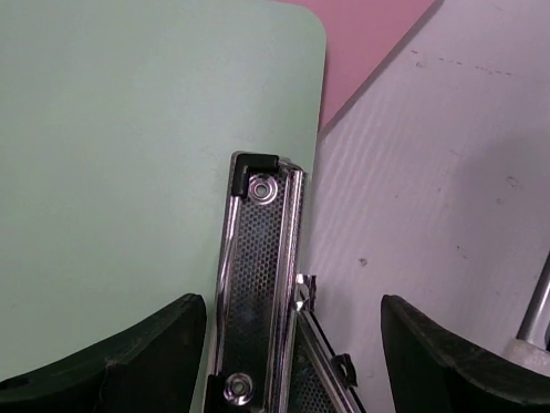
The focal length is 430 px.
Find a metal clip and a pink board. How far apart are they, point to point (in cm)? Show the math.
Metal clip: at (252, 336), depth: about 15.5 cm
Pink board: at (365, 18), depth: about 17.8 cm
Offset across the image: about 13.4 cm
Depth offset = 17.8 - 15.5 = 2.3 cm
Straight-line distance = sqrt(offset across the image^2 + depth offset^2) = sqrt(13.4^2 + 2.3^2) = 13.6 cm
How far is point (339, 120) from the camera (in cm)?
17.9
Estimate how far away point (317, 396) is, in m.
0.169
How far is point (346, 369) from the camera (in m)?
0.170
